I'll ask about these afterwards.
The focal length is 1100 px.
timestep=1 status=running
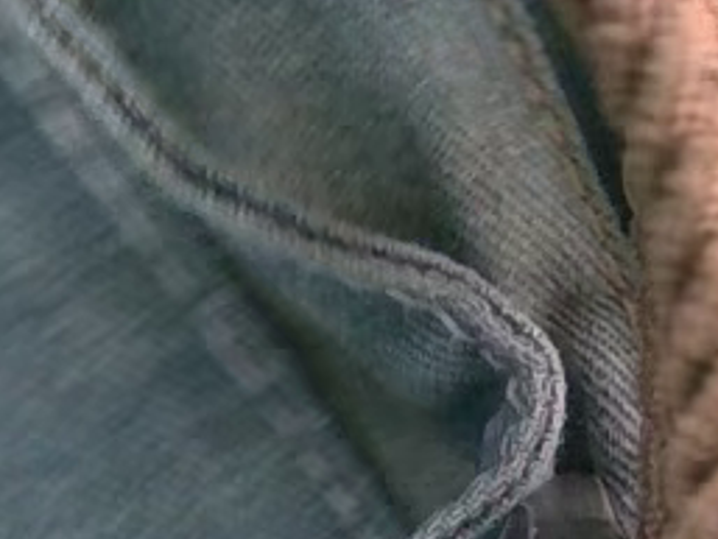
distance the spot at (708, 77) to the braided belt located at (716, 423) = 20mm
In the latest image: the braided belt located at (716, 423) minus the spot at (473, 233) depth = -33mm
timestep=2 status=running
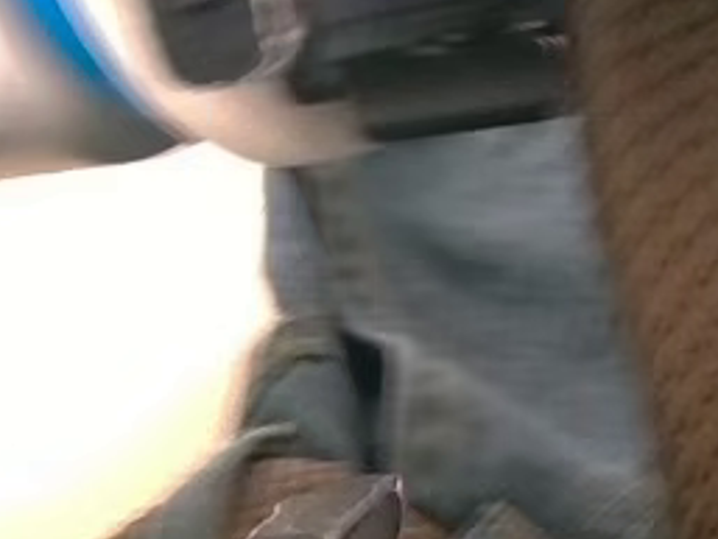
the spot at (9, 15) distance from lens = 142mm
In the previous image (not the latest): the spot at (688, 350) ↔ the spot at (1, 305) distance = 64mm
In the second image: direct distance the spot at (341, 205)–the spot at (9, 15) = 162mm
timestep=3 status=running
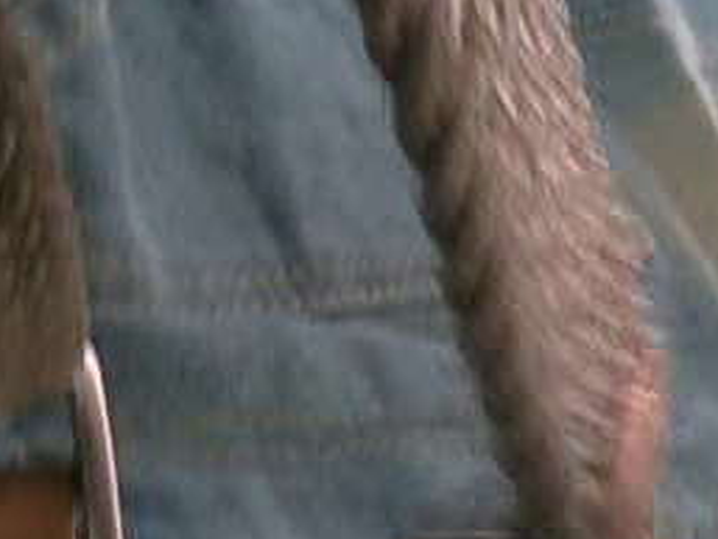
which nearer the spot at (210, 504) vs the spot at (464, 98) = the spot at (464, 98)
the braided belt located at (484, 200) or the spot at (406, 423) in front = the braided belt located at (484, 200)
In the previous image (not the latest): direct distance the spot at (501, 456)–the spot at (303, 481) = 40mm
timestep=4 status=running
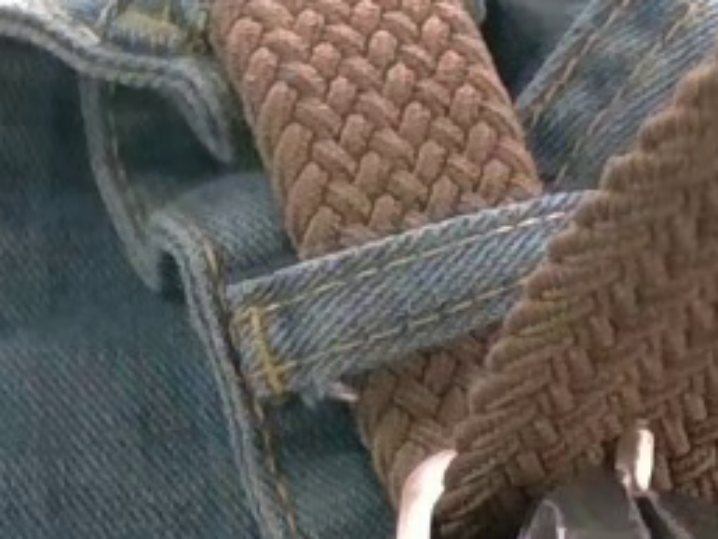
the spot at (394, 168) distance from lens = 118mm
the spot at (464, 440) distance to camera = 94mm
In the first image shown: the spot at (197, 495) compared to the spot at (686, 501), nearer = the spot at (686, 501)
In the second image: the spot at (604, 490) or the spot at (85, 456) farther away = the spot at (85, 456)
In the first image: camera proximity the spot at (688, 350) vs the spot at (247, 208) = the spot at (688, 350)
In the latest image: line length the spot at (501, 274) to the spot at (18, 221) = 70mm
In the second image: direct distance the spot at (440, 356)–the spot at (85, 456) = 129mm
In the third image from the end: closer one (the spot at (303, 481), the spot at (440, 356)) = the spot at (303, 481)
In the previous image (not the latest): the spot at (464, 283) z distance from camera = 86mm
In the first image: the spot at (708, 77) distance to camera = 64mm
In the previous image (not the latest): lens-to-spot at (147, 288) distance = 201mm
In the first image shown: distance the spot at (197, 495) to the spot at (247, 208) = 26mm
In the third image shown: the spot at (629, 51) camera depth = 362mm
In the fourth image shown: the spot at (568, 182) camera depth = 127mm
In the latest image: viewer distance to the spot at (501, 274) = 109mm
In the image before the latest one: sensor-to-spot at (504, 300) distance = 86mm
